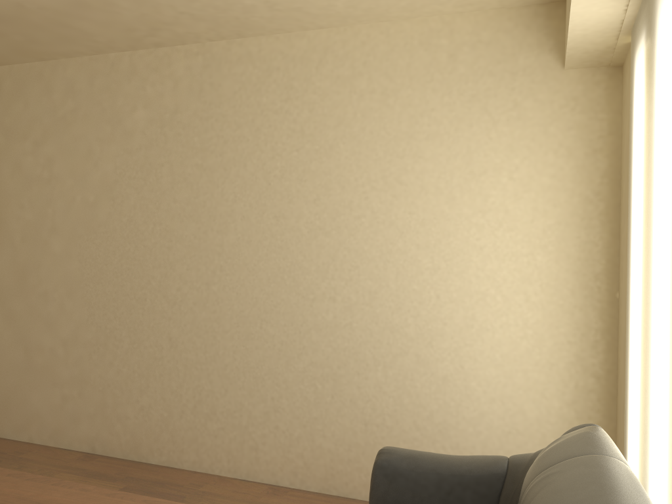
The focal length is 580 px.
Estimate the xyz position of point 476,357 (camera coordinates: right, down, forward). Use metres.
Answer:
(0.82, 0.62, 3.41)

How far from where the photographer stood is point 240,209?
3.98m

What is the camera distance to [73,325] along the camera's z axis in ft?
14.5

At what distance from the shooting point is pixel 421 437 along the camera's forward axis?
3488 millimetres

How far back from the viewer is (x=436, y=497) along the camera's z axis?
2.32 m

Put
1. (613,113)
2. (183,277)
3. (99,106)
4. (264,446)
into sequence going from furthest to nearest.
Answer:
(99,106) → (183,277) → (264,446) → (613,113)

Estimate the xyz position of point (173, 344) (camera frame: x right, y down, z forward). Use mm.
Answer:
(-1146, 650, 4106)

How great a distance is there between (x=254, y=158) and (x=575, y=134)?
203 cm

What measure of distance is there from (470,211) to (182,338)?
2.15 meters

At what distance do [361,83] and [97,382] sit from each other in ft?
9.42

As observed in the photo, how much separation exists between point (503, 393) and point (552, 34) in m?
2.09

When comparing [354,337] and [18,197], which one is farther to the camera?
[18,197]

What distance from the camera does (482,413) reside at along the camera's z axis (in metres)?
3.38

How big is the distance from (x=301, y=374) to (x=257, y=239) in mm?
943

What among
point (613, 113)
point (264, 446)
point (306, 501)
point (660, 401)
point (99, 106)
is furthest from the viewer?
point (99, 106)

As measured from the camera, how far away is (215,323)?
13.1 ft

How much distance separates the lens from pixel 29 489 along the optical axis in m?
2.31

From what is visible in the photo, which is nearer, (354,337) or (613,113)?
(613,113)

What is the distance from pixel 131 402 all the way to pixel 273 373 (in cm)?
116

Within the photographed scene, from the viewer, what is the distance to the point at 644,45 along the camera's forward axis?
2390 millimetres

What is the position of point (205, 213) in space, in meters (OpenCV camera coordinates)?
(-0.92, -0.27, 4.07)

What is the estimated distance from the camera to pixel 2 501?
2.19m

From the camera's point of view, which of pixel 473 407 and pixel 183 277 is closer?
pixel 473 407
